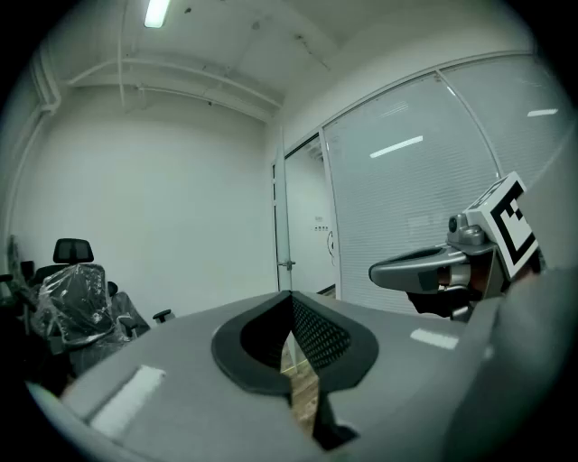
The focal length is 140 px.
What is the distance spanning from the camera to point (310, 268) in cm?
132.6

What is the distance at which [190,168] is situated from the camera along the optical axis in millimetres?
1304

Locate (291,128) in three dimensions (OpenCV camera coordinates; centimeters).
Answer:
(2.1, -130.2, 152.1)

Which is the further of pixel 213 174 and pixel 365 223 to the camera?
pixel 213 174

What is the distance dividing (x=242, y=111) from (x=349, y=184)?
6.381 ft

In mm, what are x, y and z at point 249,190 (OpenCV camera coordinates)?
(-551, -535, 1805)

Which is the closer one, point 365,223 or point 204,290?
point 365,223

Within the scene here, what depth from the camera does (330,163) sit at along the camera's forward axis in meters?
1.123

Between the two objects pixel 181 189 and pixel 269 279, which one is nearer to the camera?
pixel 181 189

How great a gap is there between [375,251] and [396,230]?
0.199 meters

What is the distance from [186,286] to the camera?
1.174m

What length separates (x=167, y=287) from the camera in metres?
1.046

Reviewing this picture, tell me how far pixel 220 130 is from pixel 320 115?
4.504 ft

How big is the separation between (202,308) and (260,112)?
2773mm

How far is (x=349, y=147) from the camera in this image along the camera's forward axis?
97.6cm

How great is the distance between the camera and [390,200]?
2.535 feet

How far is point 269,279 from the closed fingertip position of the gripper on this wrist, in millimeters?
1850

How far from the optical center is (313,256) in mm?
1297

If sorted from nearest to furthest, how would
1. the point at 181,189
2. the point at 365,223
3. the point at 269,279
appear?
the point at 365,223
the point at 181,189
the point at 269,279

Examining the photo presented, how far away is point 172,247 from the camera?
1.135m

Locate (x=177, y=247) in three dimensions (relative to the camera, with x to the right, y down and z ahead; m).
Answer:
(-1.158, 0.190, 1.171)

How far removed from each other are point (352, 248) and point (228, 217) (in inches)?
54.74

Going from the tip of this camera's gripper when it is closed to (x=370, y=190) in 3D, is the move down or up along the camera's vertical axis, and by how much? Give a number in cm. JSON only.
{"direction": "up", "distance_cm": 33.1}

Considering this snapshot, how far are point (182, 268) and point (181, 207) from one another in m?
0.653

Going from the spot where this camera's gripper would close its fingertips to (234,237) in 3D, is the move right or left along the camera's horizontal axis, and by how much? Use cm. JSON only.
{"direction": "left", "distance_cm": 68.4}

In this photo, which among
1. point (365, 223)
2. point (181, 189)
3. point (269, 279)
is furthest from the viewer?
point (269, 279)

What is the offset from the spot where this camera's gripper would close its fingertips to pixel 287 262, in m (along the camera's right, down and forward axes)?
(-0.021, 0.169, 0.799)
